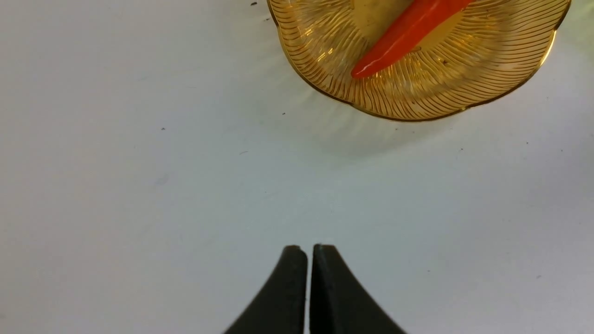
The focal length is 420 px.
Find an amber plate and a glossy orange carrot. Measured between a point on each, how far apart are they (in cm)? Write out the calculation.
Amber plate: pixel (481, 54), depth ≈ 36.8 cm
Glossy orange carrot: pixel (425, 14), depth ≈ 34.9 cm
Offset across the image ≈ 6.1 cm
Depth offset = 36.8 - 34.9 = 1.9 cm
Straight-line distance = √(offset across the image² + depth offset²) = √(6.1² + 1.9²) = 6.4 cm
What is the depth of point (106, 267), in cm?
39.7
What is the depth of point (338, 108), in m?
0.387
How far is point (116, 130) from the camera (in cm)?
40.7
